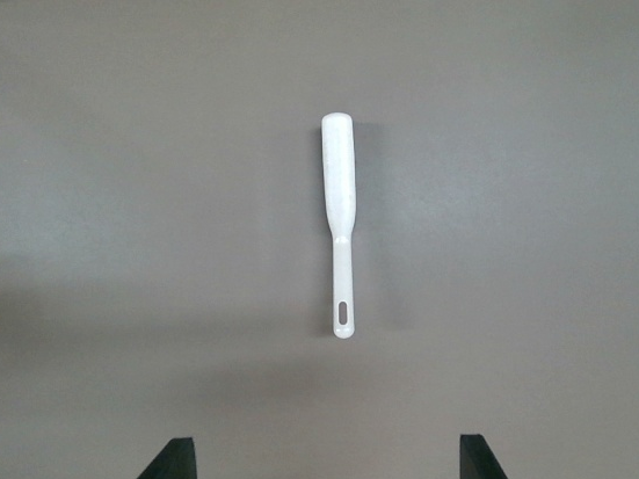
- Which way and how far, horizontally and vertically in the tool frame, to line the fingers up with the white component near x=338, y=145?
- You'd move 9 millimeters left and 178 millimeters up.
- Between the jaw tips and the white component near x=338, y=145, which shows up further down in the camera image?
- The jaw tips are further down in the camera image.
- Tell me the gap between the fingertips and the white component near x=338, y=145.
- 446 millimeters, roughly.
